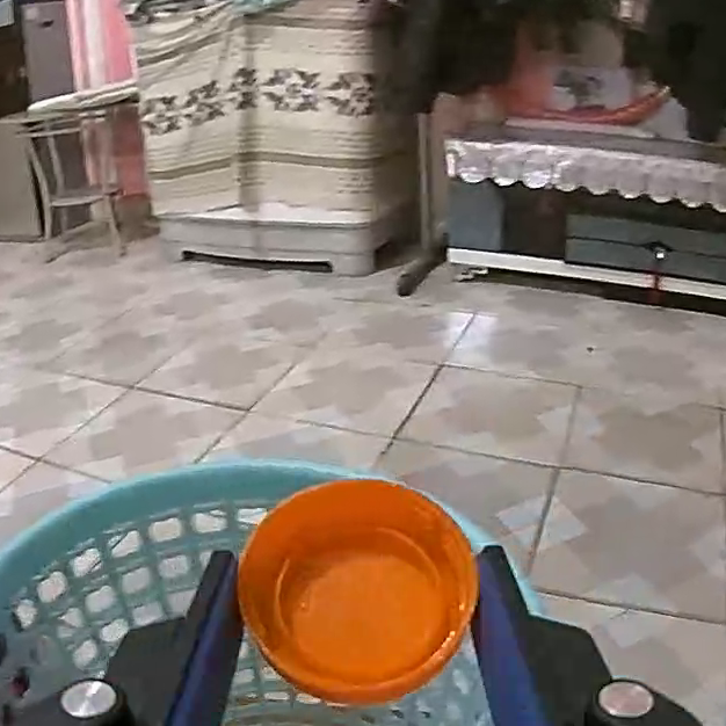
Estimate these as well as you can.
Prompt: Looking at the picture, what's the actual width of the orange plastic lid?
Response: 40 millimetres.

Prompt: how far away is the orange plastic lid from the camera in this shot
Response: 119 millimetres.

